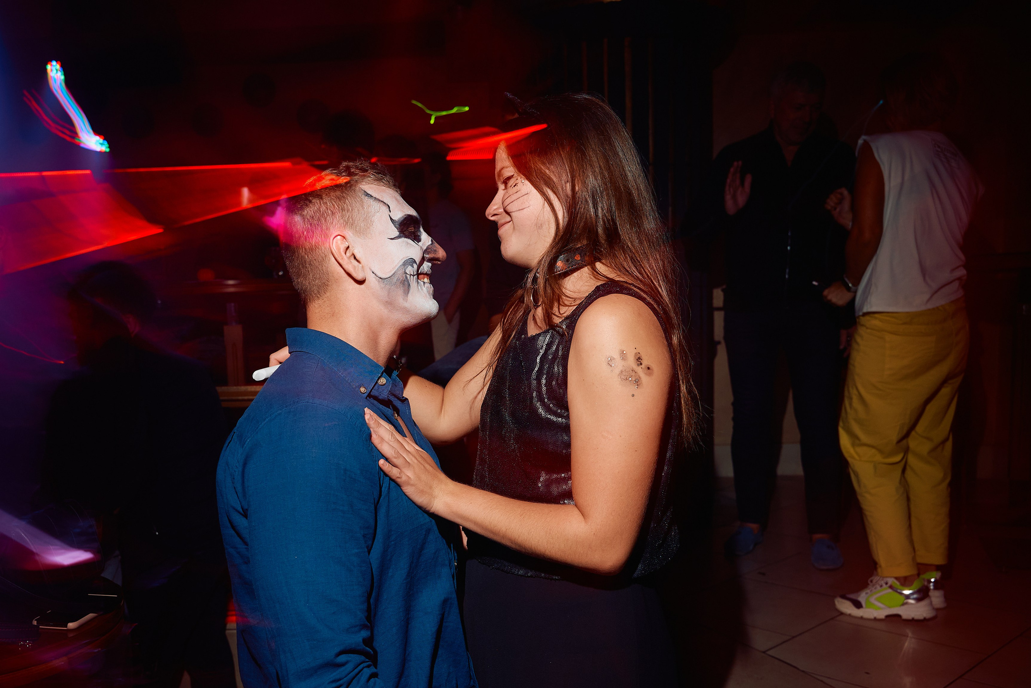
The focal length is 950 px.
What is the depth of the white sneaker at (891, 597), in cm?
289.6
